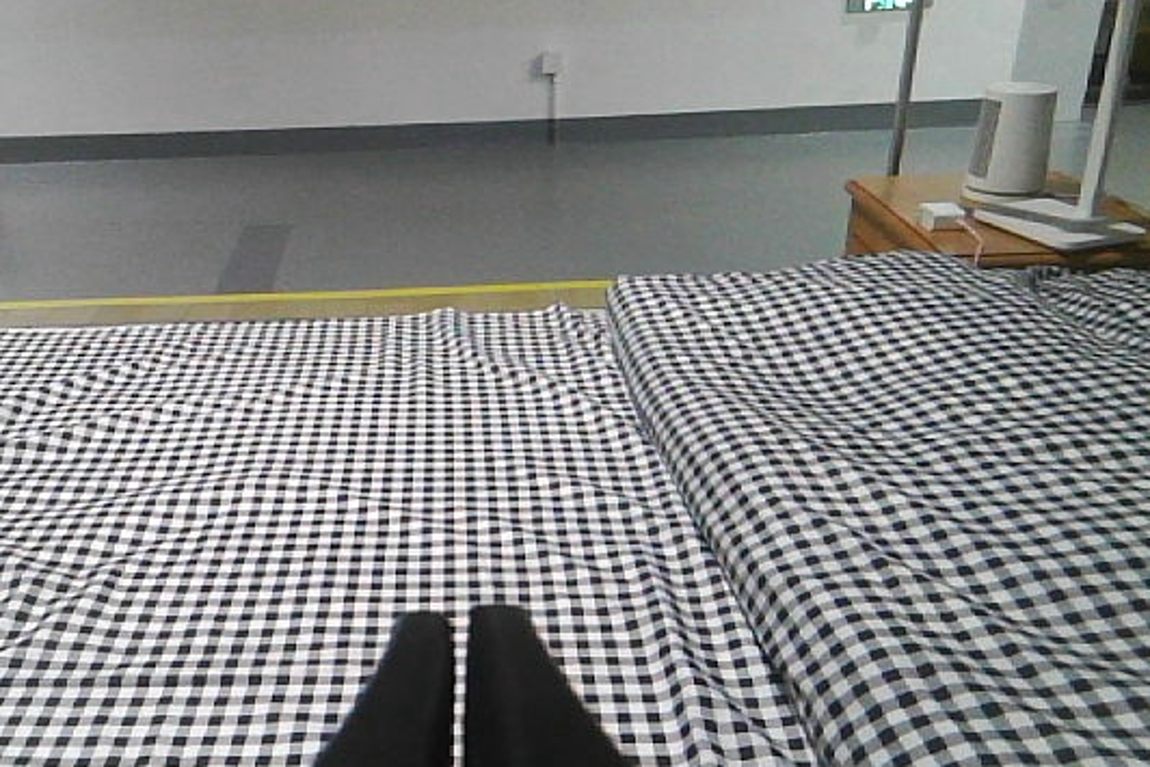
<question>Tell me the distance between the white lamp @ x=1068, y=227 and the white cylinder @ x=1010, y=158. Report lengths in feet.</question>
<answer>The distance is about 0.7 feet.</answer>
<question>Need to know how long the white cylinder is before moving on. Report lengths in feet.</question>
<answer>0.6 feet, roughly.</answer>
